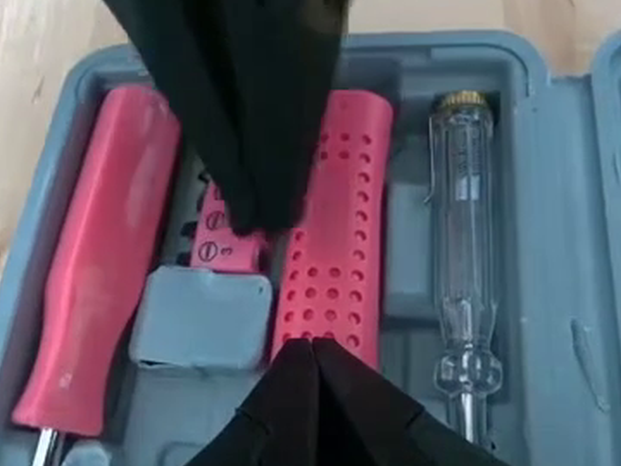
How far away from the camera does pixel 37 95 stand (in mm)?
137

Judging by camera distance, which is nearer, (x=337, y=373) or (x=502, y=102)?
(x=337, y=373)

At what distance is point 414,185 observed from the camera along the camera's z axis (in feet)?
0.394

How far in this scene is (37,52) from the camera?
0.141 m

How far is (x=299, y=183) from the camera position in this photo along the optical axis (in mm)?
103

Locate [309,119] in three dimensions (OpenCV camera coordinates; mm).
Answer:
(0, -19, 95)

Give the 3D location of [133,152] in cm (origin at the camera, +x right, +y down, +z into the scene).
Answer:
(-3.9, -1.7, 12.0)

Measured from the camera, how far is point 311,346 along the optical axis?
0.099m

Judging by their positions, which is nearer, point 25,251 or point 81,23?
point 25,251

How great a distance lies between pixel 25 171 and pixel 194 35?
0.071 metres

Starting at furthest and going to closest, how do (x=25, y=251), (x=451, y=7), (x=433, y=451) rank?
(x=451, y=7) > (x=25, y=251) > (x=433, y=451)

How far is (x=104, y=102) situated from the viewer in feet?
0.412

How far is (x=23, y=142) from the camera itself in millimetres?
132

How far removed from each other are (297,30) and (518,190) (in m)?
0.048

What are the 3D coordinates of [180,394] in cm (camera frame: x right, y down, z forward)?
(-2.7, 3.3, 11.0)

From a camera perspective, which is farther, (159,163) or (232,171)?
(159,163)

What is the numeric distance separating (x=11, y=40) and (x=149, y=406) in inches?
4.06

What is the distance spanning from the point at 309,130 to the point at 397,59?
3.4 centimetres

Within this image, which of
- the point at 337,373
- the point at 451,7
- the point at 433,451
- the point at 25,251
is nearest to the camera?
the point at 433,451

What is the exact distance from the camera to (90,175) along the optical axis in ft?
0.380

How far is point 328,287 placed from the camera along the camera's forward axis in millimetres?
105

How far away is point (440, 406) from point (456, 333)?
0.047 ft

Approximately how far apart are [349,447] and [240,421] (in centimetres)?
1.5
